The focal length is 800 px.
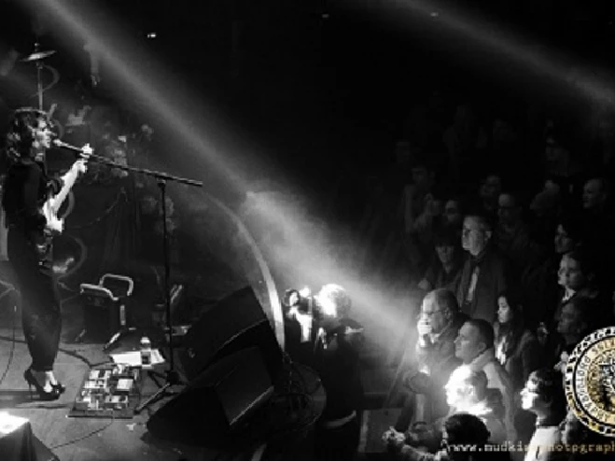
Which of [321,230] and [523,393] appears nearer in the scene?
[523,393]

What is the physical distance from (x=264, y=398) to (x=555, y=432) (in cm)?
235

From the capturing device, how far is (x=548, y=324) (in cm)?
655

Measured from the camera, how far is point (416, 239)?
329 inches

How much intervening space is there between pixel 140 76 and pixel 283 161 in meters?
2.77

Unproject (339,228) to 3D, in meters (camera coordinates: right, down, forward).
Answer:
(0.40, -0.03, 10.04)

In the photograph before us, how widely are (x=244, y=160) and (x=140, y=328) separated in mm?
4054

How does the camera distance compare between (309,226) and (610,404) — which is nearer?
(610,404)

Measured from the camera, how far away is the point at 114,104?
12.2 meters

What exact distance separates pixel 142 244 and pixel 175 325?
2.11 metres

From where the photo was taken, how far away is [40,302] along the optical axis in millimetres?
6703

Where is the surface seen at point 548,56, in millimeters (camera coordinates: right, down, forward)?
(3109, -2247, 10341)

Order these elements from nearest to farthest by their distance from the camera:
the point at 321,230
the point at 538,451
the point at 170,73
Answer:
the point at 538,451
the point at 321,230
the point at 170,73

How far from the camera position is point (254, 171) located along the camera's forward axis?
11.6 m

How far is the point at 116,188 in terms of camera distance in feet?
33.8

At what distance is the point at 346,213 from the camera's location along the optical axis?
10.3 meters

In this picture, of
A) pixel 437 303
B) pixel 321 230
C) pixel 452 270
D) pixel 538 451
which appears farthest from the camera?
pixel 321 230

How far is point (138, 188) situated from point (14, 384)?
3849 mm

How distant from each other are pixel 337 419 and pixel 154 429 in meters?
1.47

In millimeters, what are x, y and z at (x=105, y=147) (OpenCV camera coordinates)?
(-2745, -1124, 10894)

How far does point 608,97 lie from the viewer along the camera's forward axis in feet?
29.1

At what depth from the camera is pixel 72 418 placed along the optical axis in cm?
654

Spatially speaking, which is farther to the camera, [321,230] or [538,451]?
[321,230]
